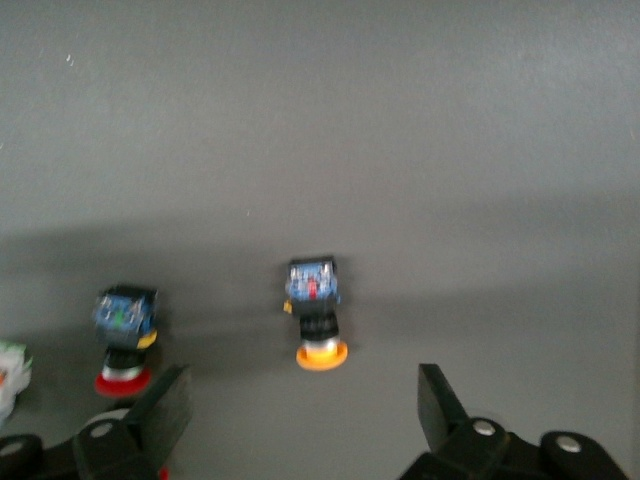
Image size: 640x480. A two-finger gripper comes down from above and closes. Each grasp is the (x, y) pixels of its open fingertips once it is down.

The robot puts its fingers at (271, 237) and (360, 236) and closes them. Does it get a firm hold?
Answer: No

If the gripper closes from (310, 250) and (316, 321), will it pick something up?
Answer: No

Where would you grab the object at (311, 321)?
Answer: [[283, 309], [354, 302]]

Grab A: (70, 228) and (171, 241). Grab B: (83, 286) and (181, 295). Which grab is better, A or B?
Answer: B

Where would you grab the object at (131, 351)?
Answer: [[89, 320], [172, 349]]

